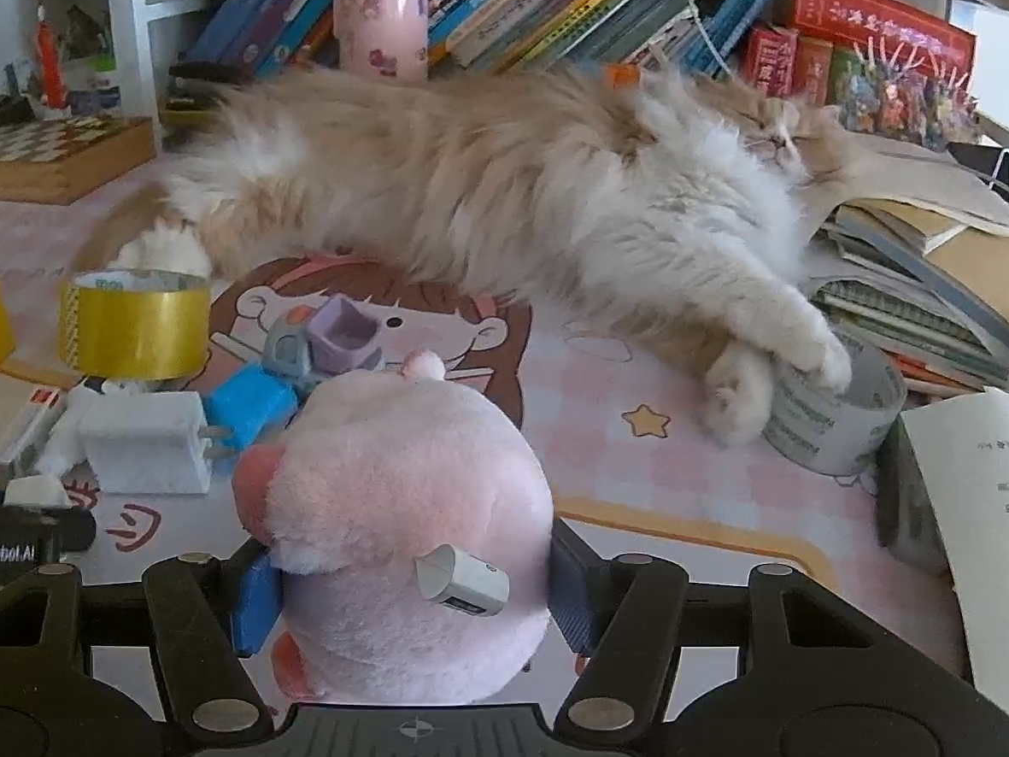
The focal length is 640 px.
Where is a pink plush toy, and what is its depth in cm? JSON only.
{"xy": [401, 493], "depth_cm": 10.7}
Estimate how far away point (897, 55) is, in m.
0.403
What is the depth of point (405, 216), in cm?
39.3
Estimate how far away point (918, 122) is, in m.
0.390
